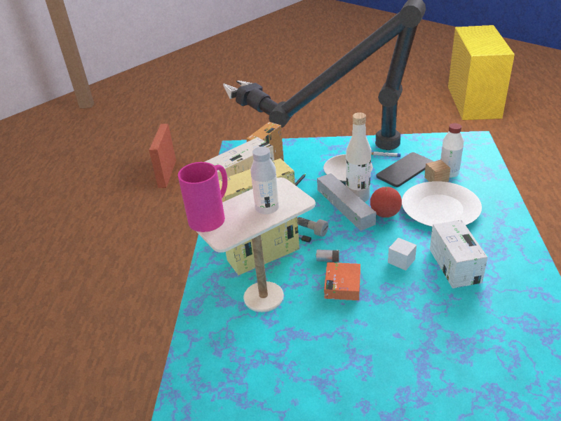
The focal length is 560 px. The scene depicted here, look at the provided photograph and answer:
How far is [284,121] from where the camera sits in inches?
61.43

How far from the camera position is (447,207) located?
1.365 meters

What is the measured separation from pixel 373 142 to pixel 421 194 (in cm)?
29.4

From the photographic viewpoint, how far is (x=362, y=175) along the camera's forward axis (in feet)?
4.456

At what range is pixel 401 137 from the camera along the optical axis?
5.410ft

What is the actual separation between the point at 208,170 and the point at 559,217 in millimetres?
2048

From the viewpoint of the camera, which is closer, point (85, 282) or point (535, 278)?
point (535, 278)

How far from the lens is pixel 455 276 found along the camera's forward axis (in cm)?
113.7

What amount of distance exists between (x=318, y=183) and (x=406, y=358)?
0.558 metres

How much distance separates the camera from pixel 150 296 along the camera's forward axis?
7.516ft

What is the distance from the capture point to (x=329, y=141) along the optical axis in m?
1.659

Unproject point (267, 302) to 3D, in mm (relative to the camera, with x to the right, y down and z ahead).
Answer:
(-27, 190, 1152)

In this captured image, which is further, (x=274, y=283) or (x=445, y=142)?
(x=445, y=142)

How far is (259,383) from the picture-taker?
1.008 metres

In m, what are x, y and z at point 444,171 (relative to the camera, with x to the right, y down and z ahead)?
(0.420, -0.099, 1.428)

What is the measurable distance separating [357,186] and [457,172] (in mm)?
291

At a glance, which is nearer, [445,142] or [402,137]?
[445,142]
